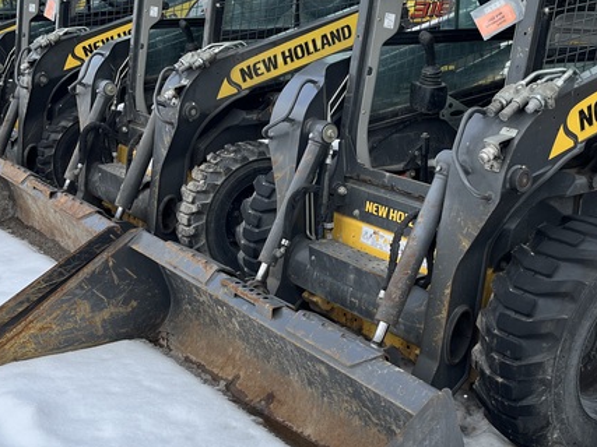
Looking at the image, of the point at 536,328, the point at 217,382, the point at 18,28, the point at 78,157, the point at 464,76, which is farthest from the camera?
the point at 18,28

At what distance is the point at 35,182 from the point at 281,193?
6.61 ft

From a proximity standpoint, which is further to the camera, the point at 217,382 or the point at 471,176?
the point at 217,382

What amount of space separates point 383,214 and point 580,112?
102 cm

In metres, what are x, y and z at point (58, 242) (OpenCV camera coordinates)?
(-1.48, 0.11, 5.85)

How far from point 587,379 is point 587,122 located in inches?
40.3

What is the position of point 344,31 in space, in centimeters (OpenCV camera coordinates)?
(29, -120, 584)

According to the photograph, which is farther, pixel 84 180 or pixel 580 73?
pixel 84 180

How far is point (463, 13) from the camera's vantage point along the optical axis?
4770 millimetres

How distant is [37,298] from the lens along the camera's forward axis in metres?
4.34

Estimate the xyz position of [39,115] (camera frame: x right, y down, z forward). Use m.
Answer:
(-2.04, -0.86, 7.51)

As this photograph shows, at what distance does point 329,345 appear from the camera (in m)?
3.22

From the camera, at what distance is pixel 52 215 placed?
572 centimetres

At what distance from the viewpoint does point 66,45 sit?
7443 mm

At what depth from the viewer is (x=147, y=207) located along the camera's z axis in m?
5.70

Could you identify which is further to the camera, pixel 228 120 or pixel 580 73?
pixel 228 120

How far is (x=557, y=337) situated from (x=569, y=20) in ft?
3.98

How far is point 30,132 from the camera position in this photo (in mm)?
7478

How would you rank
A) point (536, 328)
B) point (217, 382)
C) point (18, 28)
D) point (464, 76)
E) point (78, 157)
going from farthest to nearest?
1. point (18, 28)
2. point (78, 157)
3. point (464, 76)
4. point (217, 382)
5. point (536, 328)

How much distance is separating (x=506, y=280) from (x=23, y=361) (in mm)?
2216

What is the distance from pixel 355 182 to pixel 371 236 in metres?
0.30

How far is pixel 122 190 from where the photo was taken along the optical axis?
5540mm

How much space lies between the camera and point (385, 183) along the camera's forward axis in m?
4.12
